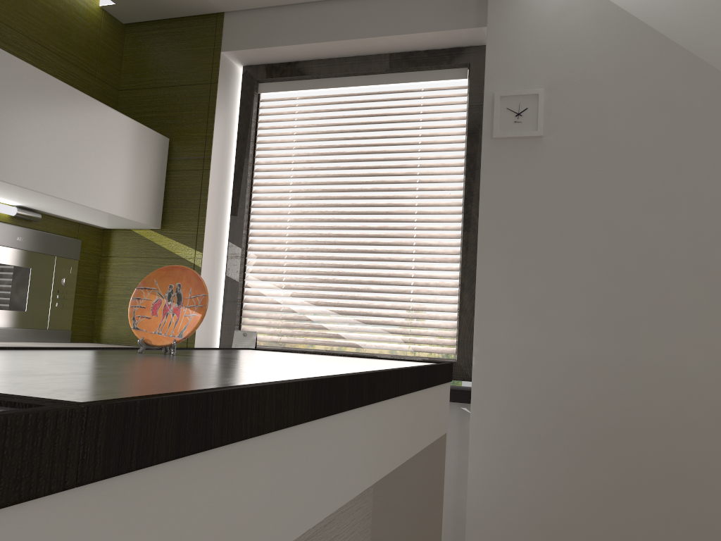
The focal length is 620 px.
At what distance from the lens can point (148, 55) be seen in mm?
3058

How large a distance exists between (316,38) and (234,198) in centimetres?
83

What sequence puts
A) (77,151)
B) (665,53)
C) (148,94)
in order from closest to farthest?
(665,53) → (77,151) → (148,94)

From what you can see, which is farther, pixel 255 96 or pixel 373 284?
pixel 255 96

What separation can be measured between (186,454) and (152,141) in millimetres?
2532

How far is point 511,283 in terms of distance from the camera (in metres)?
2.29

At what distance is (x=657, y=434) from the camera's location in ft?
6.82

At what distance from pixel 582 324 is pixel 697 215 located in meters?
0.53

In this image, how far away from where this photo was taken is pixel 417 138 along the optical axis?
46.3 feet

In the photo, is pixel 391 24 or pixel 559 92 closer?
pixel 559 92

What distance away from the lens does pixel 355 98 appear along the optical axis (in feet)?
43.5

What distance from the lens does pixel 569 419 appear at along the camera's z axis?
7.11 feet

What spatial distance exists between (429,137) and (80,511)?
14365mm

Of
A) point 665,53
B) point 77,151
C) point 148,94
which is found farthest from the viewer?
point 148,94

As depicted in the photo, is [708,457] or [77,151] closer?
[708,457]

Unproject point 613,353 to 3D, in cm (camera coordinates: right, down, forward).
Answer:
(87, 28, 215)

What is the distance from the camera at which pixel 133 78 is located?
3.07m

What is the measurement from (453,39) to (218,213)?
1317 mm

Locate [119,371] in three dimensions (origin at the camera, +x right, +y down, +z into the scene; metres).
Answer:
(-0.30, 0.13, 0.78)

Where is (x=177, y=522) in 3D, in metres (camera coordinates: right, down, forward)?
(-0.16, 0.21, 0.53)

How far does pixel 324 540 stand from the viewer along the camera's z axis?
4.72 feet

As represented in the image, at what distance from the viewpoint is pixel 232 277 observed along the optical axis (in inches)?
116

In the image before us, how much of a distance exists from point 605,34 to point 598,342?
3.69 ft
